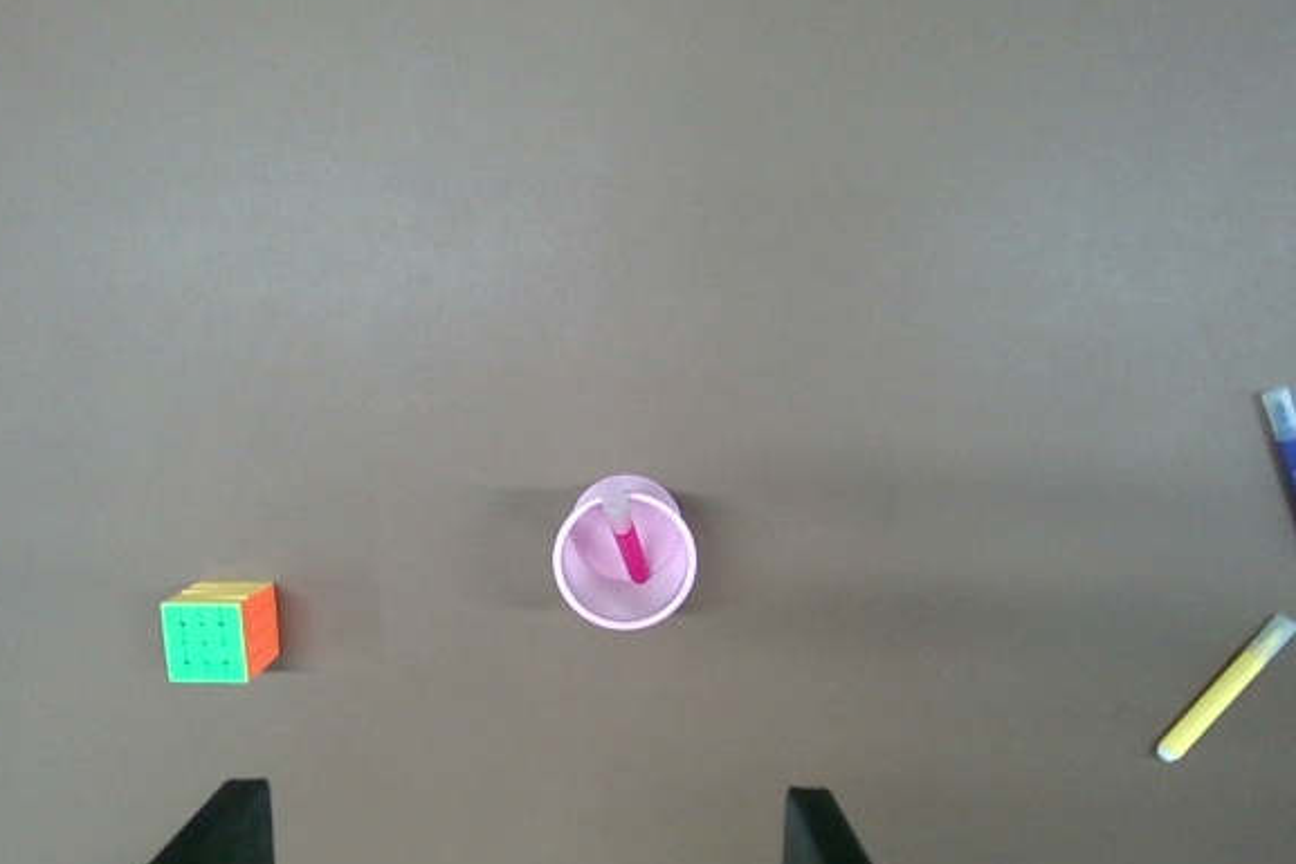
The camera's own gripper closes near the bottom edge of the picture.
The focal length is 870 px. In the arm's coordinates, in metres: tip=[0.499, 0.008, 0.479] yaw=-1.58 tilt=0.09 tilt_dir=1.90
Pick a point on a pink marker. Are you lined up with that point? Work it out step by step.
Pink marker: at (630, 555)
Where the gripper would land: (622, 531)
Gap right in the image: about 0.004 m
Gap up in the image: about -0.019 m
Image right, in the arm's axes = (cos(yaw), sin(yaw)) = (cos(-1.58), sin(-1.58)) = (-0.009, -1.000)
Image up, in the arm's axes = (-sin(yaw), cos(yaw)) = (1.000, -0.009)
Move = gap right * image right + gap up * image up = 0.004 * (-0.009, -1.000) + (-0.019) * (1.000, -0.009) = (-0.019, -0.004) m
Goal = tip + move = (0.499, 0.008) + (-0.019, -0.004) = (0.480, 0.004) m
Length of the move = sqrt((-0.019)^2 + (-0.004)^2) = 0.019 m
Lined up (within 0.02 m)? 0.019 < 0.02, so yes
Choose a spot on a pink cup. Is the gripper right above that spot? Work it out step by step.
Pink cup: at (623, 616)
Where the gripper would land: (622, 531)
Gap right in the image: about 0.000 m
Gap up in the image: about -0.053 m
Image right, in the arm's axes = (cos(yaw), sin(yaw)) = (cos(-1.58), sin(-1.58)) = (-0.009, -1.000)
Image up, in the arm's axes = (-sin(yaw), cos(yaw)) = (1.000, -0.009)
Move = gap right * image right + gap up * image up = 0.000 * (-0.009, -1.000) + (-0.053) * (1.000, -0.009) = (-0.053, 0.000) m
Goal = tip + move = (0.499, 0.008) + (-0.053, 0.000) = (0.446, 0.008) m
Length of the move = sqrt((-0.053)^2 + 0.000^2) = 0.053 m
Lined up (within 0.02 m)? 0.053 >= 0.02, so no
